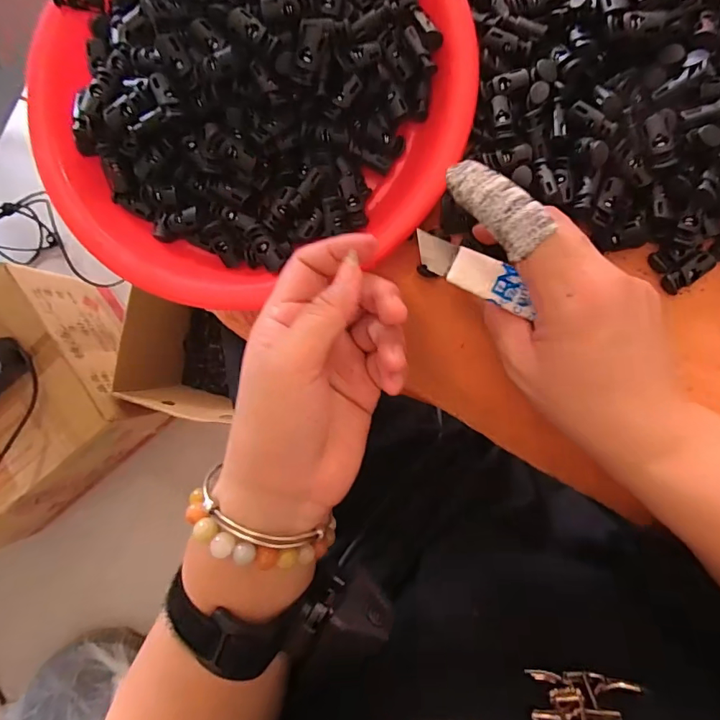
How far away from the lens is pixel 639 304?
0.630 feet

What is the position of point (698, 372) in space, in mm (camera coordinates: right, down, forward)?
(188, 7, 242)

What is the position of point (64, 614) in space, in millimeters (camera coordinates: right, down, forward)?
(-576, 495, 974)

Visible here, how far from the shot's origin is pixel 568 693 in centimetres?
19.4

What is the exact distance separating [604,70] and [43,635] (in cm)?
123.0

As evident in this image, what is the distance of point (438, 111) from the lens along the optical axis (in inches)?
9.96

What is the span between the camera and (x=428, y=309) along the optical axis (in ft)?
0.862

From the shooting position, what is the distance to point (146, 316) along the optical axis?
0.682 m

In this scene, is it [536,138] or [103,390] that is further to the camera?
[103,390]

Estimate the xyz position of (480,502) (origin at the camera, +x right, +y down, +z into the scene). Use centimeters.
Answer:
(9.3, 10.8, 34.9)

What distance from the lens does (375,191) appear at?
0.268 metres

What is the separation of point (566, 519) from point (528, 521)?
0.095 ft

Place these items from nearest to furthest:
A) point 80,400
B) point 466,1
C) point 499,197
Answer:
point 499,197 < point 466,1 < point 80,400

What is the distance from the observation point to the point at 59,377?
63.8 cm

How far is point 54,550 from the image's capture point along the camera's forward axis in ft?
3.156

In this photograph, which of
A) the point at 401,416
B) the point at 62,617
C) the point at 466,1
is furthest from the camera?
the point at 62,617

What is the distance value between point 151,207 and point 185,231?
2.7 cm

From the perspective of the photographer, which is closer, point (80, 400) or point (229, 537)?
point (229, 537)

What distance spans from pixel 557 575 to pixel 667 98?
30.8 centimetres

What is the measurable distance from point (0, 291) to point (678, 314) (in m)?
0.792

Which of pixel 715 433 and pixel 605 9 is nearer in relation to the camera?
pixel 715 433

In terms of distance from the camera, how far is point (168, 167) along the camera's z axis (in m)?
0.261
